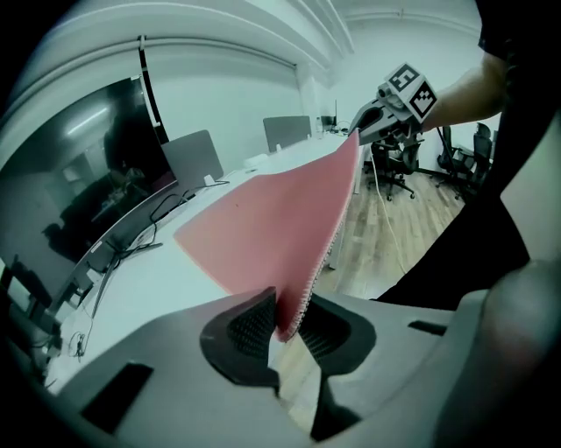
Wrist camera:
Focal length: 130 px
* **farther from viewpoint pixel (335, 275) vs pixel (196, 149):** pixel (335, 275)
* **lens-to-pixel (260, 143) distance:** 109.7 cm
* **pixel (256, 125) distance from viewpoint:** 99.9 cm
* **nearest to cam (pixel (266, 293)|pixel (229, 150)):** pixel (266, 293)
